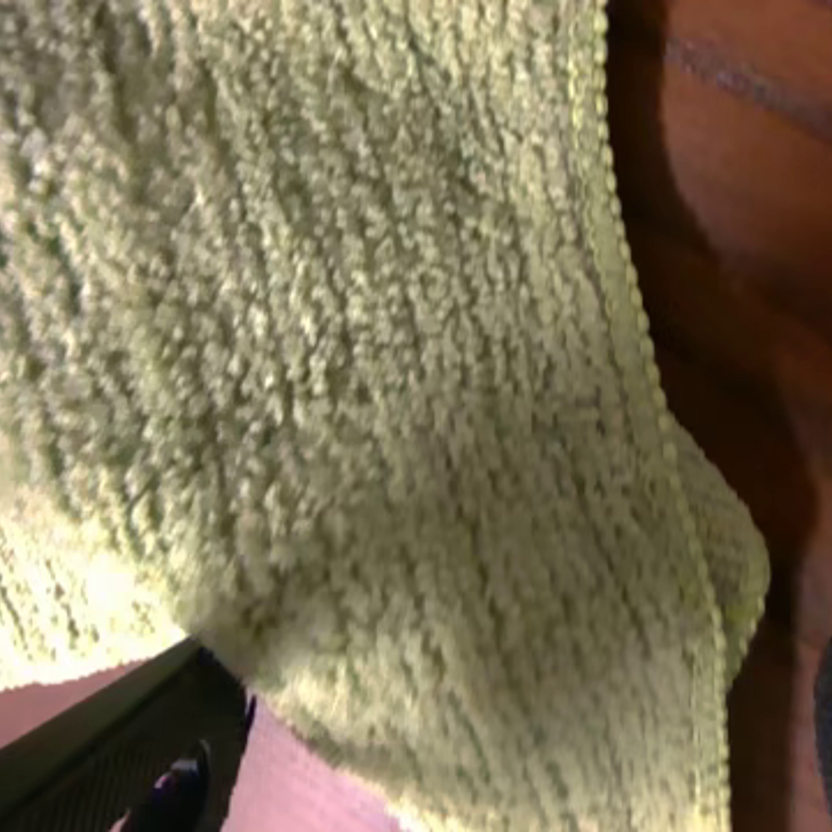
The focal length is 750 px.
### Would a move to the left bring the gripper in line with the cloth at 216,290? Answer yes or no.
yes

